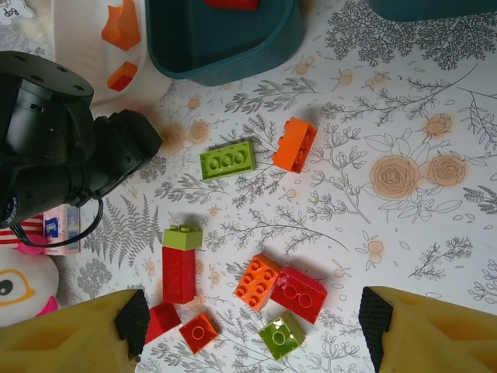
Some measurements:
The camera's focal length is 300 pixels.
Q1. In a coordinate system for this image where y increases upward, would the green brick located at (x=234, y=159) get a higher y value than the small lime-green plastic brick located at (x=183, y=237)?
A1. yes

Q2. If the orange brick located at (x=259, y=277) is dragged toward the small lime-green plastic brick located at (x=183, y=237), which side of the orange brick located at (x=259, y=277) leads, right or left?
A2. left

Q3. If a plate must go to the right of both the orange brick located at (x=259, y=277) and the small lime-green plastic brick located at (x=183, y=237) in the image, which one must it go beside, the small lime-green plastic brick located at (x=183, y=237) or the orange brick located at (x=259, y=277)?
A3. the orange brick

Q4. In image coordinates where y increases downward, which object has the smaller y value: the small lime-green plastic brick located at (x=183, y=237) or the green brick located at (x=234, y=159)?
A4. the green brick

